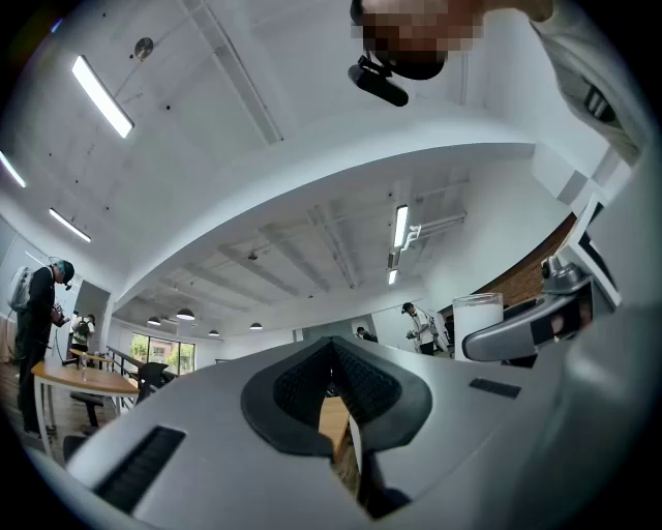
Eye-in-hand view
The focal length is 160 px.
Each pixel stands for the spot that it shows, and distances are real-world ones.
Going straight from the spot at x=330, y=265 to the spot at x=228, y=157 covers 4.056m.
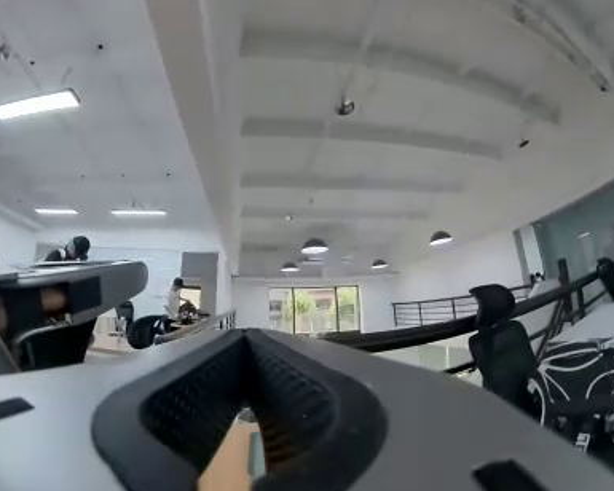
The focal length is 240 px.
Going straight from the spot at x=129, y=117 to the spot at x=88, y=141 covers 1.148m.
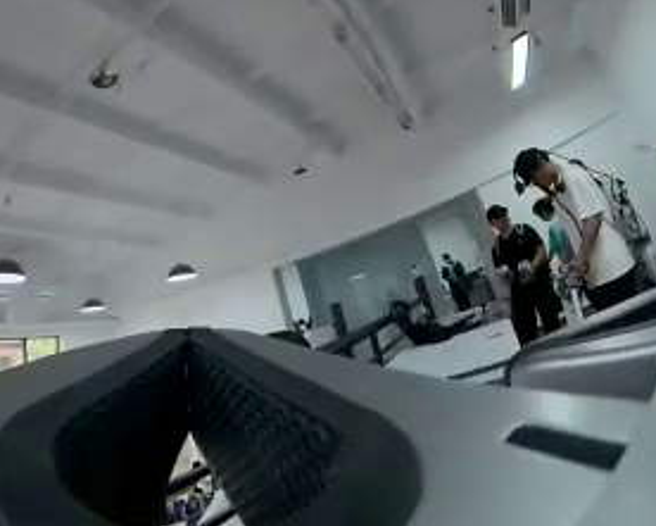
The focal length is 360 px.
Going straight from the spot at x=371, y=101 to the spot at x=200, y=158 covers 2.575m.
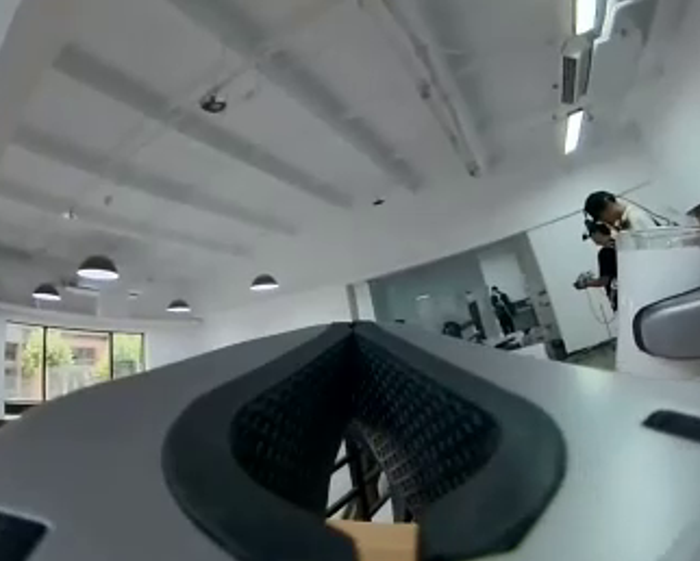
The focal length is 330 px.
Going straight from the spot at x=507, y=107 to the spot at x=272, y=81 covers 3.062m.
